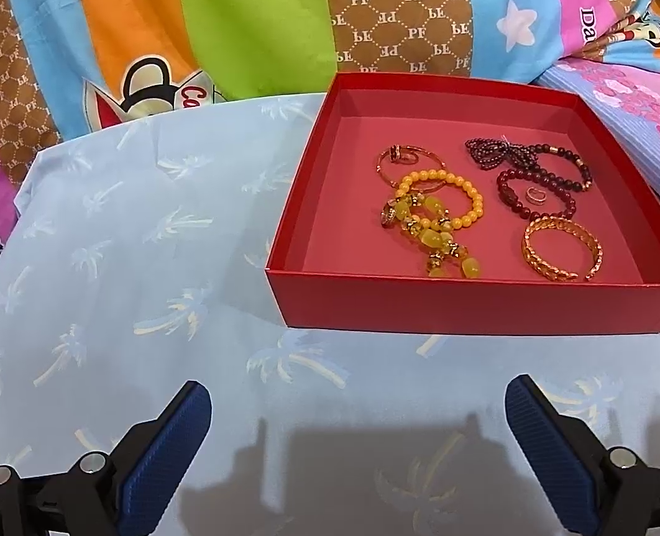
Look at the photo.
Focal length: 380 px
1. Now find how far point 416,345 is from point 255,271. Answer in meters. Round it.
0.11 meters
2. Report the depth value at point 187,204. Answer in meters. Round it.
0.30 meters
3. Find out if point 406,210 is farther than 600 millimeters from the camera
no
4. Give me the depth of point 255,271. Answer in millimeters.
241 millimeters
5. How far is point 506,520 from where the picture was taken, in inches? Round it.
5 inches
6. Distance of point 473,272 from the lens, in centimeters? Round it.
21 centimeters
